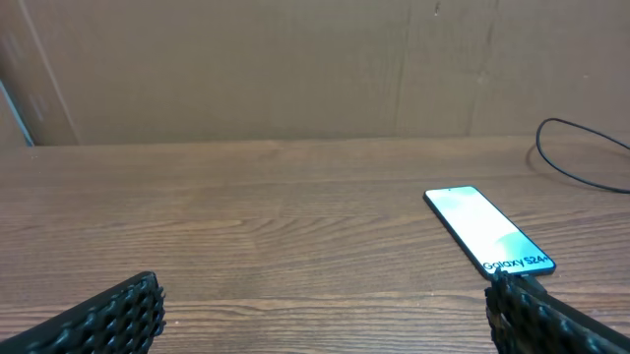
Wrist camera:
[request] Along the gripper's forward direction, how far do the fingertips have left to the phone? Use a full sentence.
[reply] Projected onto the approach axis, the distance from the fingertips to the phone comes to 21.1 centimetres.
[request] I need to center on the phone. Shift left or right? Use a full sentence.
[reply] To grasp the phone, the jaws have to slide right.
